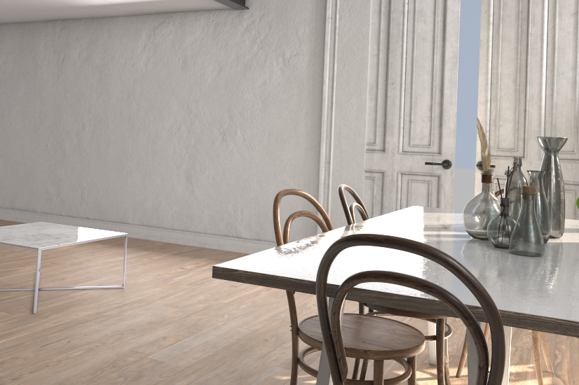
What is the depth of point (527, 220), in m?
1.887
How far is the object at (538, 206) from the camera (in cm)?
222.5
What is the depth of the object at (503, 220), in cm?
206.2
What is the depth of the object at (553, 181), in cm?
239.7
